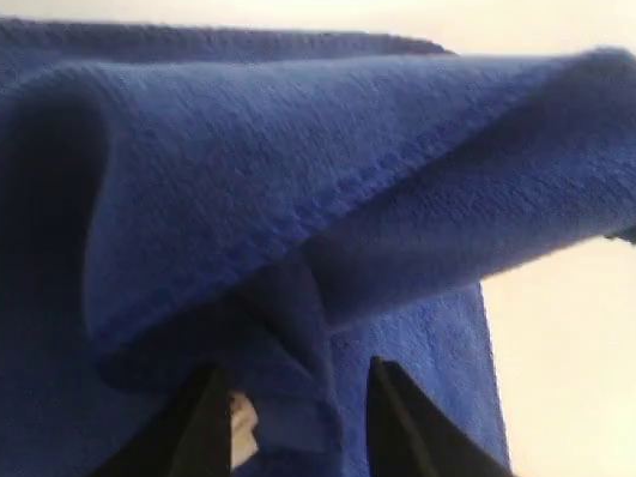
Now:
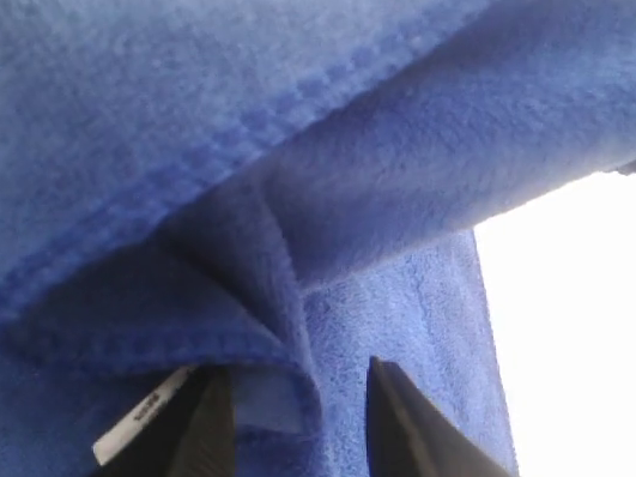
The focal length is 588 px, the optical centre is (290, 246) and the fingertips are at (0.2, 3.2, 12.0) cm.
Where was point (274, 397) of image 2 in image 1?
[301, 421]
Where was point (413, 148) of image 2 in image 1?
[428, 223]
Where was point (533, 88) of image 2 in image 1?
[526, 178]
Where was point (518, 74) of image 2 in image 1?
[514, 167]
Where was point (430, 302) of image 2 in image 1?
[437, 340]
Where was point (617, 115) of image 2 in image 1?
[594, 201]
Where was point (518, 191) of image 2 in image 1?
[514, 256]
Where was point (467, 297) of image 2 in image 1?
[471, 337]
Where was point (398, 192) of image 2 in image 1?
[414, 255]
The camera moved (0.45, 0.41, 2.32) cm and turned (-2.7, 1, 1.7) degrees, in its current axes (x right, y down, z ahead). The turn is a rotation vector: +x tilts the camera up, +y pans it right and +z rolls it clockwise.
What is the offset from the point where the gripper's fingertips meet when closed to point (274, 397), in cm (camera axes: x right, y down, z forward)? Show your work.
In image 1: (301, 421)
Lens distortion: small
With the camera's turn undone = (301, 421) rotated by (2.7, -1, -1.7) degrees = (295, 391)
Disparity in x = 295 - 274 = 21 px
Pixels from centre = 295 - 290 = 5 px
Depth = (focal length · move right - pixels from centre · move ahead) / disparity = (588 · 0.45 - 5 · 2.32) / 21 = (264.6 - 11.6) / 21 = 253 / 21 = 12.0 cm
Right of the camera = (x - centre x) · depth / focal length = (274 - 290) · 12.0 / 588 = -0.3 cm
Down from the camera = (y - centre y) · depth / focal length = (397 - 246) · 12.0 / 588 = 3.1 cm
Offset = (right, down, depth) - fingertips = (-0.3, 3.1, 12.0) - (0.2, 3.2, 12.0) = (-0.5, -0.1, 0.0) cm
Would the fingertips close on that exact spot? yes
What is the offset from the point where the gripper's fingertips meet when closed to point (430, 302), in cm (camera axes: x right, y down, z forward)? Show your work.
In image 1: (437, 340)
Lens distortion: small
With the camera's turn undone = (437, 340) rotated by (2.7, -1, -1.7) degrees = (428, 307)
Disparity in y = 307 - 302 = 5 px, too small to triangulate
Depth by eye ≈ 17.8 cm
Right of the camera = (x - centre x) · depth / focal length = (430 - 290) · 17.8 / 588 = 4.2 cm
Down from the camera = (y - centre y) · depth / focal length = (302 - 246) · 17.8 / 588 = 1.7 cm
Offset = (right, down, depth) - fingertips = (4.2, 1.7, 17.8) - (0.2, 3.2, 12.0) = (4.0, -1.5, 5.8) cm
Would the fingertips close on that exact spot? no
